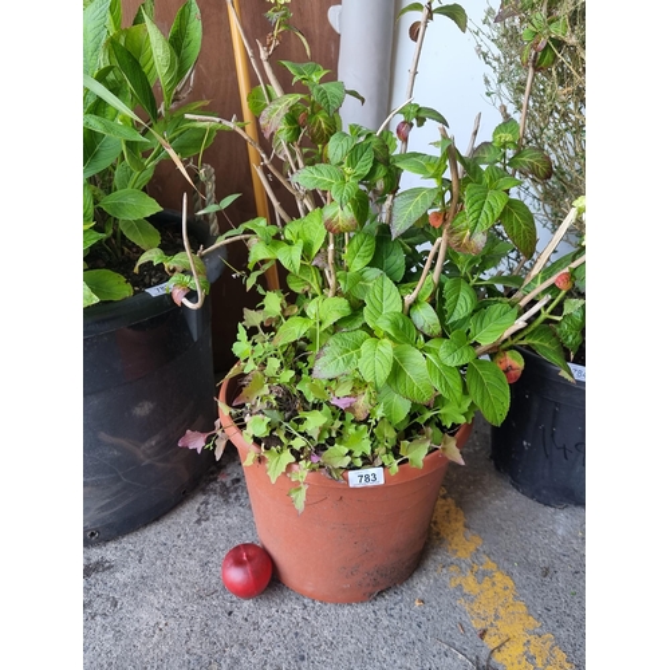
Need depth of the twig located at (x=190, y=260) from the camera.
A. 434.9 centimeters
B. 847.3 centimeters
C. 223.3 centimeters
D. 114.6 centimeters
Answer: D. 114.6 centimeters
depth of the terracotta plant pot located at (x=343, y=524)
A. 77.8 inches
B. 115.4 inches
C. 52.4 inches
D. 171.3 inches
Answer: C. 52.4 inches
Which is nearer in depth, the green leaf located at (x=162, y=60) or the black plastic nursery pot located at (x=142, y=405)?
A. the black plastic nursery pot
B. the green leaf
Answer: B. the green leaf
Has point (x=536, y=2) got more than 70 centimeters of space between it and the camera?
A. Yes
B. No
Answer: A. Yes
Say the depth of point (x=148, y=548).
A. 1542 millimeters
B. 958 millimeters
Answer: A. 1542 millimeters
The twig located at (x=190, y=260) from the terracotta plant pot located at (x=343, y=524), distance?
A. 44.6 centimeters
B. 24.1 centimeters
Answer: A. 44.6 centimeters
